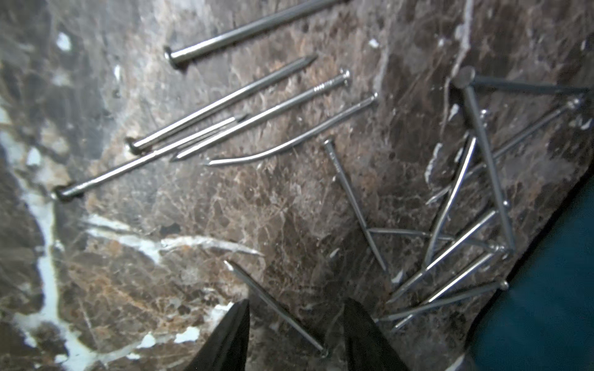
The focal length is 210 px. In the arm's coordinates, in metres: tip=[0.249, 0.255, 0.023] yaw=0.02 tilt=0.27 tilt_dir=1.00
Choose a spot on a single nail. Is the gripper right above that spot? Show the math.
Single nail: at (277, 306)
Spot straight below the gripper: (292, 291)
Offset right in the picture ≈ -0.008 m
Offset up in the picture ≈ -0.007 m
Picture right, in the arm's axes = (cos(yaw), sin(yaw)) = (cos(0.02), sin(0.02)) = (1.000, 0.020)
Picture up, in the arm's axes = (-sin(yaw), cos(yaw)) = (-0.020, 1.000)
Move = offset right × picture right + offset up × picture up = -0.008 × (1.000, 0.020) + (-0.007) × (-0.020, 1.000) = (-0.008, -0.007) m
Target = tip + move = (0.249, 0.255) + (-0.008, -0.007) = (0.241, 0.248) m
Distance to move = √((-0.008)² + (-0.007)²) = 0.011 m
Lined up (within 0.02 m)? 0.011 < 0.02, so yes
